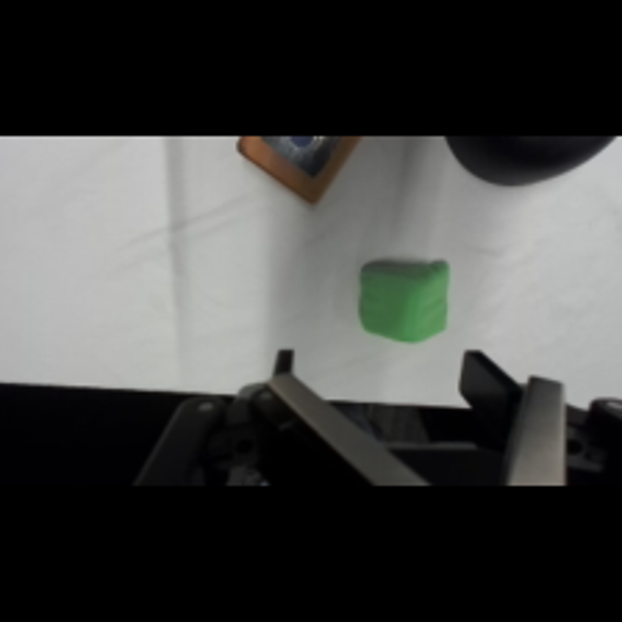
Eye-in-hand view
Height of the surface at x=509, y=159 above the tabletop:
42 mm
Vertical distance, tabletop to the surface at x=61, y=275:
0 mm
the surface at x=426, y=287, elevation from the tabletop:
43 mm
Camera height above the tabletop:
375 mm
